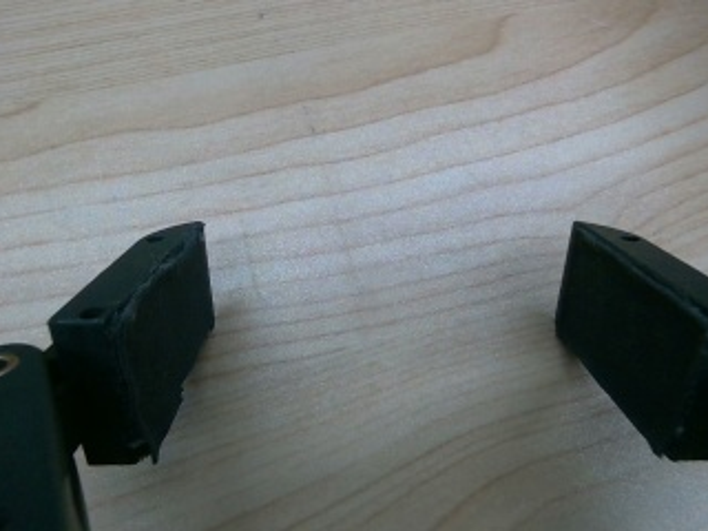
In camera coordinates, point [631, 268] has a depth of 8.2 cm.
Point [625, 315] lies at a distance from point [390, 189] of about 7.1 cm.
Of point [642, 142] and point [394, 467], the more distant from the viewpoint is point [642, 142].
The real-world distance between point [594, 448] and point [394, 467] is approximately 4.7 cm.
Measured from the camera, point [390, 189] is 13.6 cm away.
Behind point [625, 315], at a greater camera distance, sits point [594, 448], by 2.7 cm.
